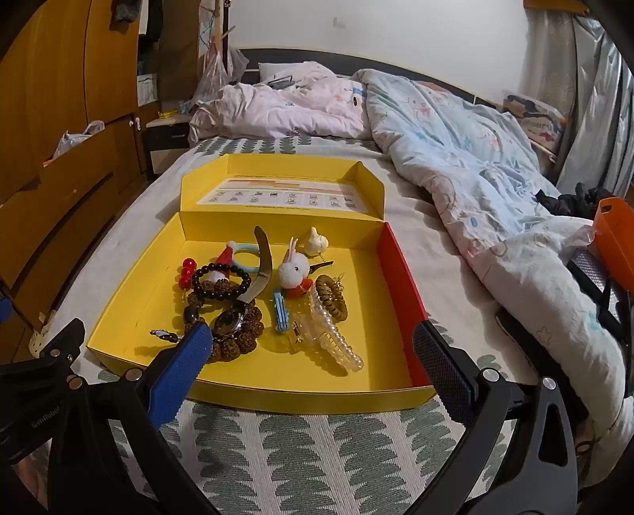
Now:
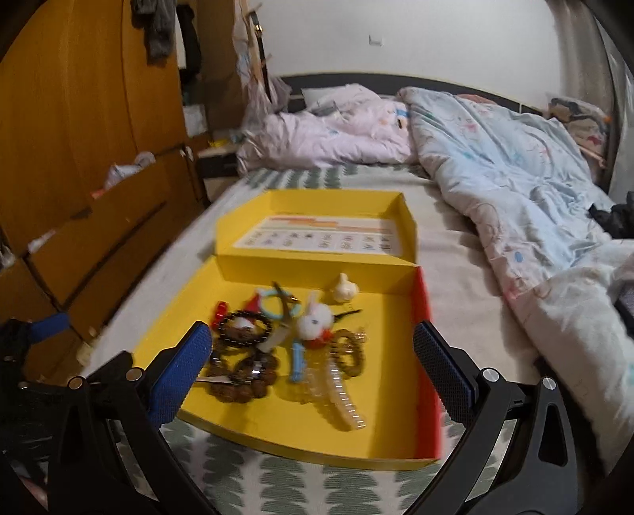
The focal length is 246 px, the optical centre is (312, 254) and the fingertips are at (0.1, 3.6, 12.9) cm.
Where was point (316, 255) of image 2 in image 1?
[286, 210]
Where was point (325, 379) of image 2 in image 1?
[314, 325]
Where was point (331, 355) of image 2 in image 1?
[318, 299]
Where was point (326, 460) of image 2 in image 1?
[330, 407]
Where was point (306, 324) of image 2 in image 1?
[288, 271]
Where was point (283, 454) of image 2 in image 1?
[282, 410]
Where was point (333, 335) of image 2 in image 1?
[314, 282]
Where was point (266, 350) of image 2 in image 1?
[247, 300]
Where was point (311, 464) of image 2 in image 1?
[315, 416]
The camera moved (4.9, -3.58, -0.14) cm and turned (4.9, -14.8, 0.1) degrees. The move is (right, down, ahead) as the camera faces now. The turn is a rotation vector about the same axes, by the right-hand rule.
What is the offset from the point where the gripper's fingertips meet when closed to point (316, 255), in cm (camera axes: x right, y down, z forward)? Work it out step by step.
Same point in image 1: (286, 210)
Lens distortion: small
With the camera's turn undone = (286, 210) rotated by (-4.9, 14.8, -0.1) degrees = (350, 231)
Parallax in x = 350 − 316 = 34 px
Pixels from centre = 350 − 312 = 38 px
Depth = (focal length × move right − pixels from centre × move ahead) ÷ parallax = (246 × 4.9 − 38 × (-0.14)) ÷ 34 = (1205.4 − (-5.32)) ÷ 34 = 1210.72 ÷ 34 = 35.6 cm
Right of the camera = (x − centre x) × depth ÷ focal length = (316 − 312) × 35.6 ÷ 246 = 0.6 cm
Down from the camera = (y − centre y) × depth ÷ focal length = (255 − 254) × 35.6 ÷ 246 = 0.1 cm
Offset = (right, down, depth) − fingertips = (0.6, 0.1, 35.6) − (0.1, 3.6, 12.9) = (0.5, -3.5, 22.7) cm
Between the fingers? no
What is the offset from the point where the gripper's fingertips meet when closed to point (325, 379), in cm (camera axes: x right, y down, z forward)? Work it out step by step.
Same point in image 1: (314, 325)
Lens distortion: small
With the camera's turn undone = (314, 325) rotated by (-4.9, 14.8, -0.1) degrees = (380, 352)
Parallax in x = 380 − 325 = 55 px
Pixels from centre = 380 − 312 = 68 px
Depth = (focal length × move right − pixels from centre × move ahead) ÷ parallax = (246 × 4.9 − 68 × (-0.14)) ÷ 55 = (1205.4 − (-9.52)) ÷ 55 = 1214.92 ÷ 55 = 22.1 cm
Right of the camera ≈ 1.3 cm
Down from the camera ≈ 12.3 cm
Offset = (right, down, depth) − fingertips = (1.3, 12.3, 22.1) − (0.1, 3.6, 12.9) = (1.2, 8.7, 9.2) cm
Between the fingers? no
